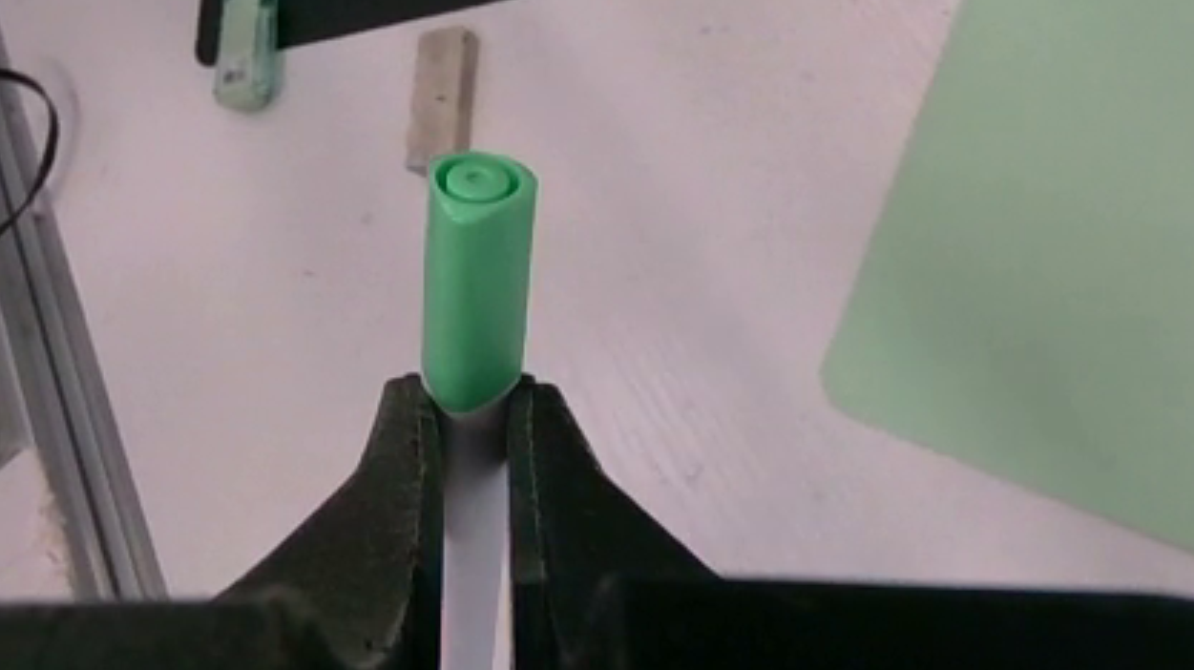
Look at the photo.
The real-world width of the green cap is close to 11 mm.
